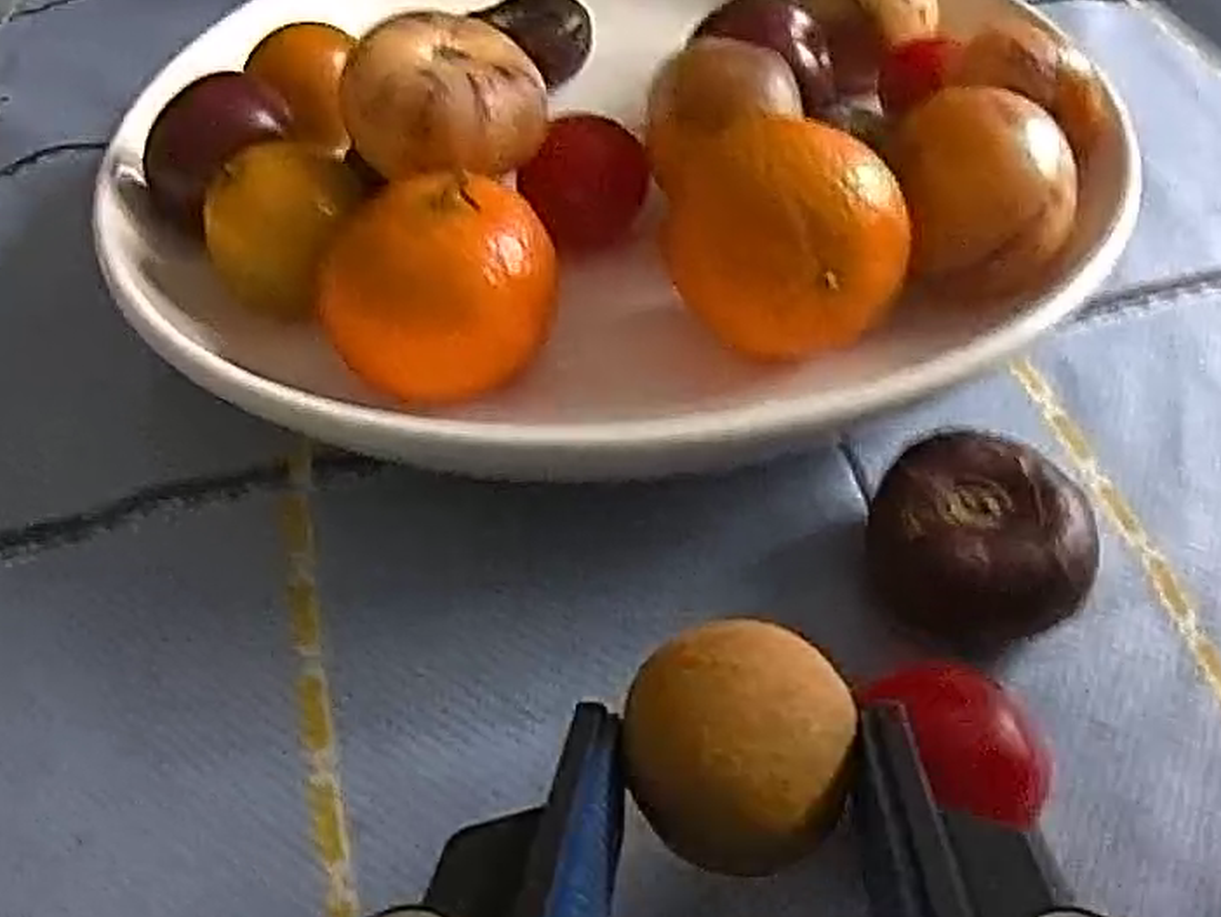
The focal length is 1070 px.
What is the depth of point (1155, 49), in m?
0.354
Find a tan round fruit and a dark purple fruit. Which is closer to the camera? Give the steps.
Tan round fruit: pixel (734, 714), depth ≈ 11.1 cm
Dark purple fruit: pixel (976, 533), depth ≈ 17.6 cm
Depths: 11.1 < 17.6
Answer: tan round fruit
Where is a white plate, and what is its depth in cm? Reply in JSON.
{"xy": [628, 385], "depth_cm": 21.1}
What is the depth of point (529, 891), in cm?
8.6
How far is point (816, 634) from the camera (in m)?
0.185
